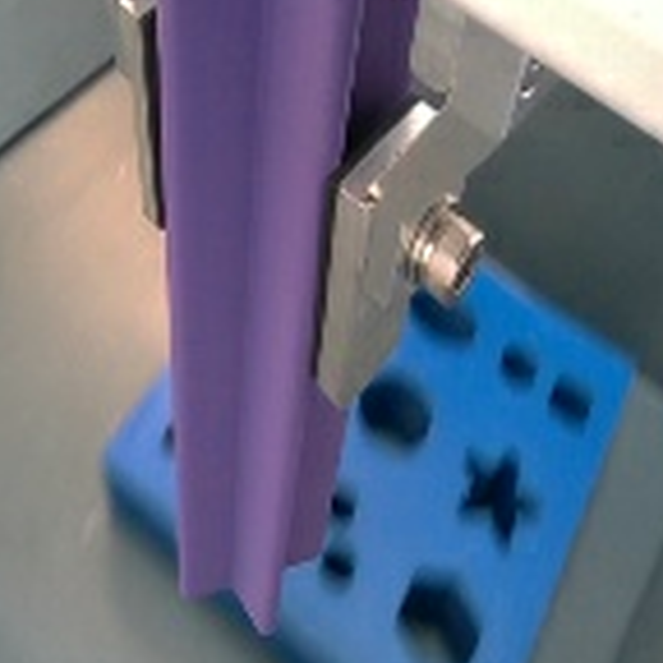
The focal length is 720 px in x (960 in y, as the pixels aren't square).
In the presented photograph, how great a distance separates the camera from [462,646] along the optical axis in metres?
0.391

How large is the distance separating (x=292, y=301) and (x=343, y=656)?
0.254 meters

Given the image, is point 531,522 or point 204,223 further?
point 531,522

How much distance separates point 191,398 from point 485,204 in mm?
431

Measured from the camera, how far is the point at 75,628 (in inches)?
15.15

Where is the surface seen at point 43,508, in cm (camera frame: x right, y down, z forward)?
(-17.6, 8.1, 41.7)

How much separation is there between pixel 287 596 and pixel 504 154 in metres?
0.289

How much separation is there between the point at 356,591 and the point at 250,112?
0.282 metres

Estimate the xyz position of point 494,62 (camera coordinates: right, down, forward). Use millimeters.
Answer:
(20, -25, 94)

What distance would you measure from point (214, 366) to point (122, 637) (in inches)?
11.40

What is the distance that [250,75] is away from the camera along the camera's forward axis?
0.372 feet

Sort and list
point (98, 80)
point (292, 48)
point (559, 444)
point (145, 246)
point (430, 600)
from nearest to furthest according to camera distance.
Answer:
point (292, 48) < point (430, 600) < point (559, 444) < point (145, 246) < point (98, 80)

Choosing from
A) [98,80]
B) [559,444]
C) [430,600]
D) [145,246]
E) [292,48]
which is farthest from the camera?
[98,80]

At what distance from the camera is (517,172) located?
0.525m

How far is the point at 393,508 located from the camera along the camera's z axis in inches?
15.46

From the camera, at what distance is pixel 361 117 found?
0.392 feet

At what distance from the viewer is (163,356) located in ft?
1.585

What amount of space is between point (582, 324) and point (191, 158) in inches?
18.18

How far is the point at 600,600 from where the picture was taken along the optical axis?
1.442 ft

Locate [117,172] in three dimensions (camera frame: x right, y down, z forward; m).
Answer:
(-0.170, -0.095, 0.563)

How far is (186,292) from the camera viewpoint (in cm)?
13.2

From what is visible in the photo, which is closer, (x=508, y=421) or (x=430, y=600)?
(x=430, y=600)

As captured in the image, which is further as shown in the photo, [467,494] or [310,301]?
[467,494]
